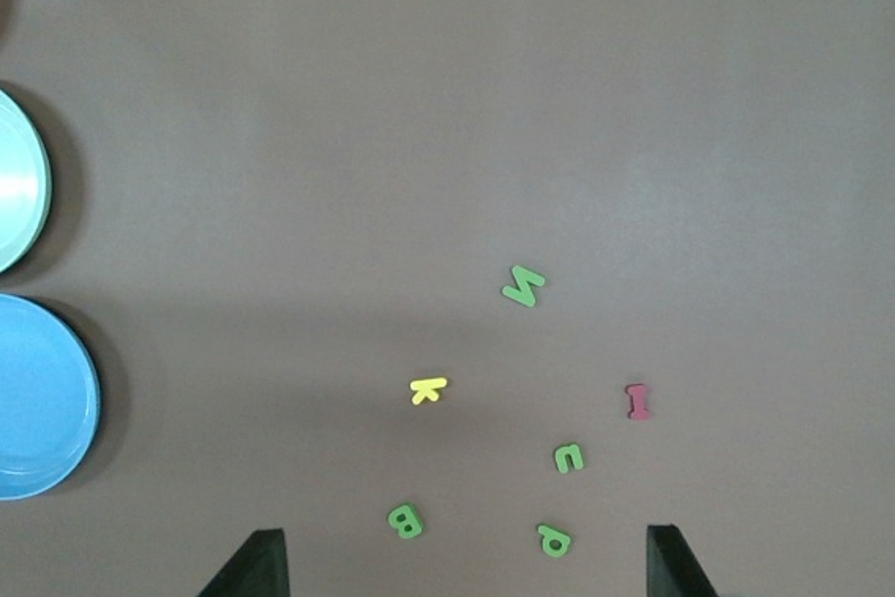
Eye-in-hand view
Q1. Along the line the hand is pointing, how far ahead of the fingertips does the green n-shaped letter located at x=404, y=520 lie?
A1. 39.4 cm forward.

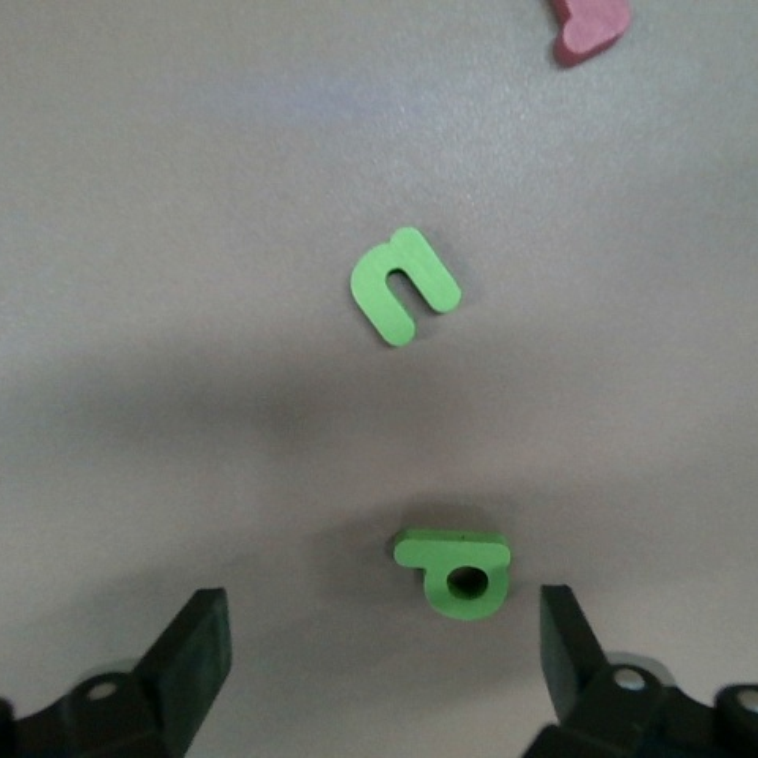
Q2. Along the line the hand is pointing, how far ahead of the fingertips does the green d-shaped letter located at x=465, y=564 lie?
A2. 0.5 cm forward.

